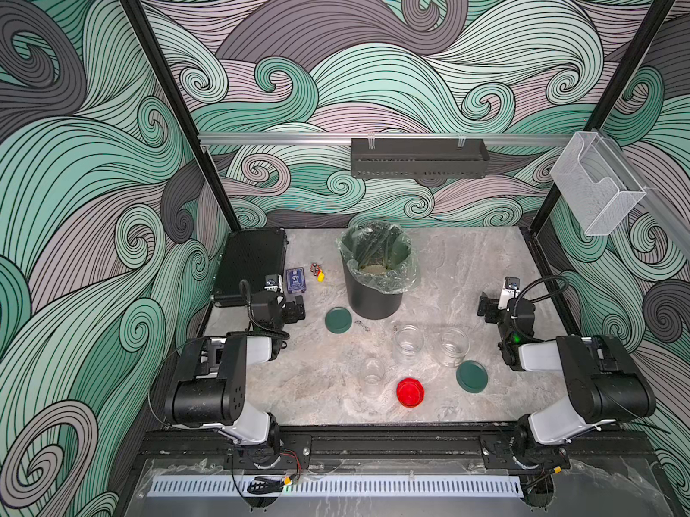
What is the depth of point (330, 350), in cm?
92.2
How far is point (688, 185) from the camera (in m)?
0.68
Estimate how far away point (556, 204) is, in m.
1.15
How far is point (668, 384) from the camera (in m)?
0.72
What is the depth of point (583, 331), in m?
1.00
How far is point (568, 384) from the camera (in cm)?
50.4
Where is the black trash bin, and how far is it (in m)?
(366, 301), 0.960 m
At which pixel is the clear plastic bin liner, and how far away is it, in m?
(381, 256), 1.009 m
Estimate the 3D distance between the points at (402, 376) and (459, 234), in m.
0.61
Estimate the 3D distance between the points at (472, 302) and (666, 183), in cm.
56.3
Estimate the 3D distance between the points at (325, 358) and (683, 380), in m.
0.84
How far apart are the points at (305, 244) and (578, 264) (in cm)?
94.8
